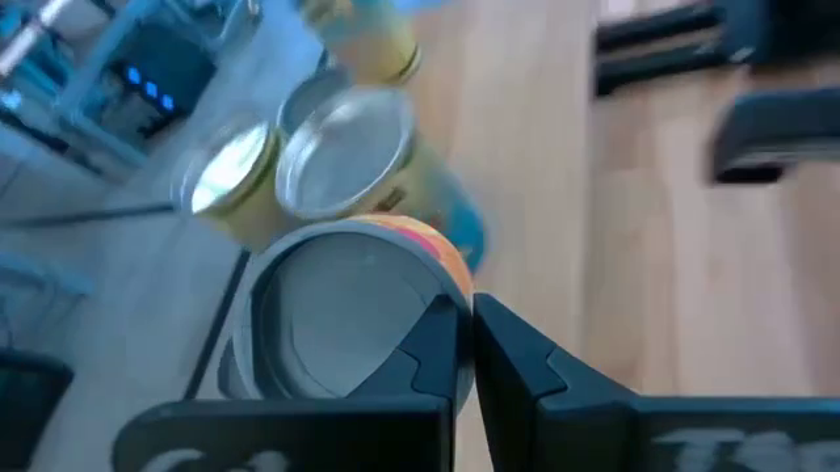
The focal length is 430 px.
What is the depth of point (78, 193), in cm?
316.0
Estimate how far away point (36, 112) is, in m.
2.557
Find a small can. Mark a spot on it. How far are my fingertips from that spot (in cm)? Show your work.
Where the fingertips would meet: pixel (463, 314), depth: about 11.0 cm
Small can: pixel (226, 182), depth: about 21.6 cm
Forward = object depth - fingertip depth = 21.6 - 11.0 = 10.6 cm
Right of the fingertips: about -11.1 cm
Down from the fingertips: about -4.9 cm
Total distance = sqrt(forward^2 + right^2 + down^2) = sqrt(10.6^2 + (-11.1)^2 + (-4.9)^2) = 16.1 cm
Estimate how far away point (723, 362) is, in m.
0.290
